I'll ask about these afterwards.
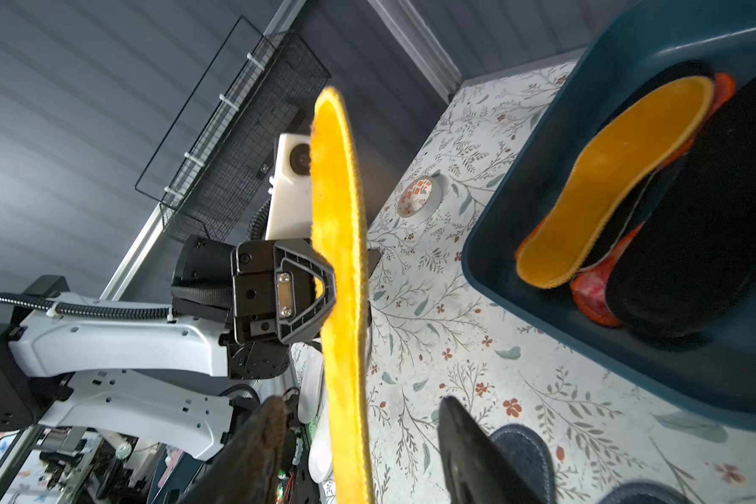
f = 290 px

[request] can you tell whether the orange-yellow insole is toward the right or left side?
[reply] right
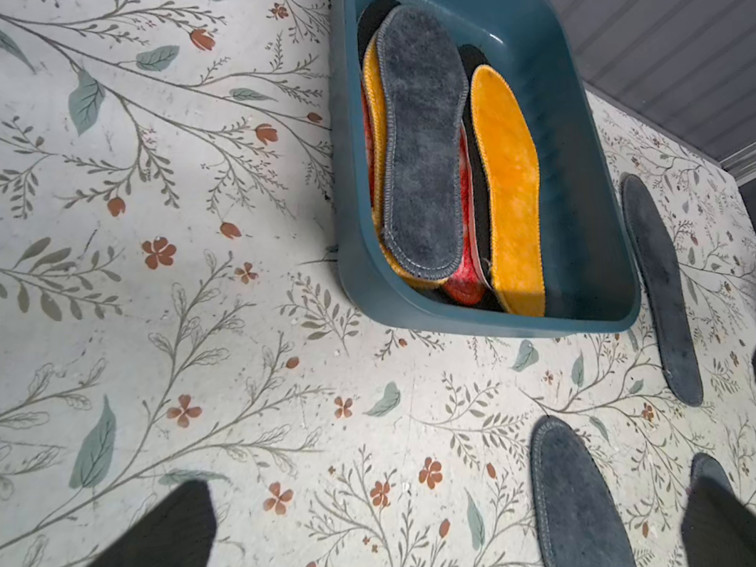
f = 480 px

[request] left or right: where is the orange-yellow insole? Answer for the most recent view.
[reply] right
